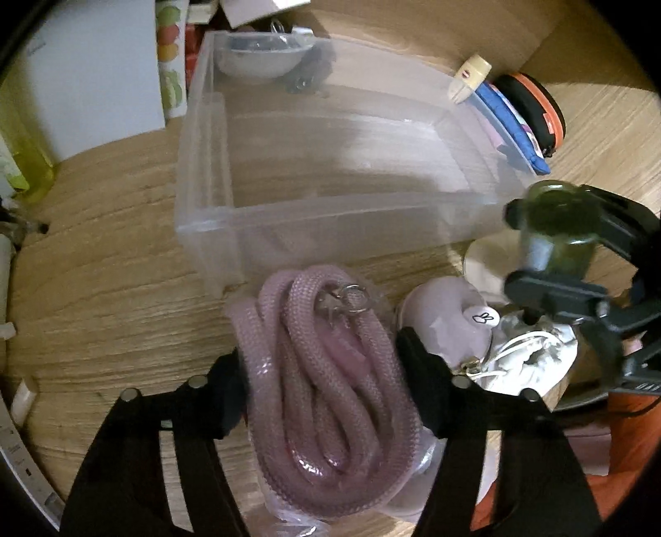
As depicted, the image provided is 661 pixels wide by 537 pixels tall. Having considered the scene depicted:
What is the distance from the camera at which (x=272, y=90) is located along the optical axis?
16.6 centimetres

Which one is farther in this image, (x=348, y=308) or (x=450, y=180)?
(x=450, y=180)

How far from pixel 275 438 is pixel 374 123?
0.847ft

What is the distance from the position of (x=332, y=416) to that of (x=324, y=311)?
4.7cm

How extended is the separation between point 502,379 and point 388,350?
80mm

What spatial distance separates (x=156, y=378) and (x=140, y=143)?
6.84 inches

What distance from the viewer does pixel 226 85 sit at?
0.467 feet

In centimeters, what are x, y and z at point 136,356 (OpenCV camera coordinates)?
(-10.4, 4.8, 10.1)

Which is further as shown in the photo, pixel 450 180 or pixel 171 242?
pixel 450 180

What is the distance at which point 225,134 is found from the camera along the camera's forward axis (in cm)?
16.4

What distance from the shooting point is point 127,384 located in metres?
0.093

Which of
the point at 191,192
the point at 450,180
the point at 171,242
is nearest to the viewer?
the point at 191,192

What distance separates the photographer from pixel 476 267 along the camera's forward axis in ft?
0.569

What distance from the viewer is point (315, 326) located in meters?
0.108

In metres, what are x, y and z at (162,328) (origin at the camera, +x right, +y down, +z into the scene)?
(-0.090, 0.033, 0.111)

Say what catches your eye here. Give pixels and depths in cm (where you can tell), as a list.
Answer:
- clear plastic bin (207, 207)
- bottle (554, 223)
- orange-rimmed black case (537, 112)
- white drawstring pouch (533, 364)
- white bowl (265, 58): 12.9 cm
- cream tube (471, 79): 26.3 cm

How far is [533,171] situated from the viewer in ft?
0.521

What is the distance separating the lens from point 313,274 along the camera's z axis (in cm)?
12.0
